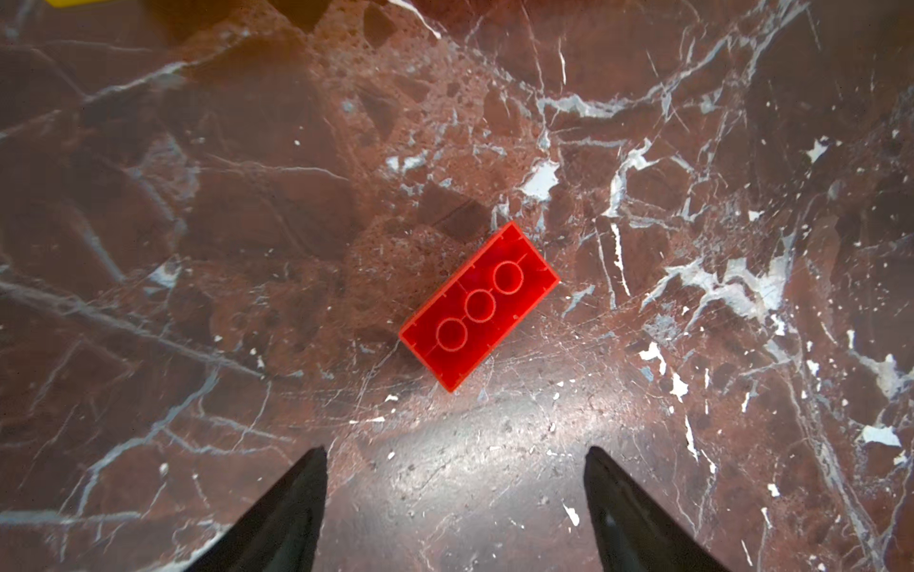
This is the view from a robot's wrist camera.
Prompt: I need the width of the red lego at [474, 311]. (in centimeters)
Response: 3.2 centimeters.

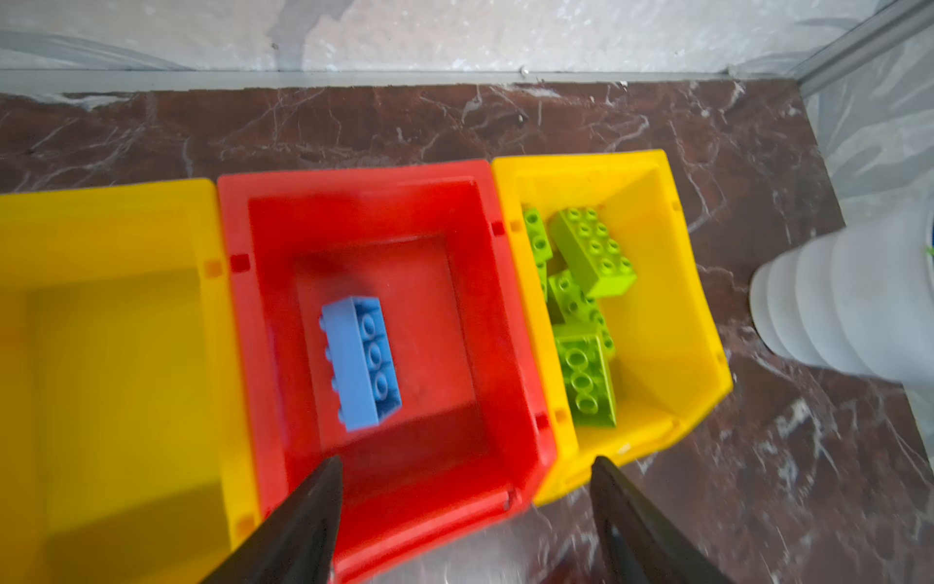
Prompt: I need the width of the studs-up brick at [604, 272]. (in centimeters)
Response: 3.5 centimeters.

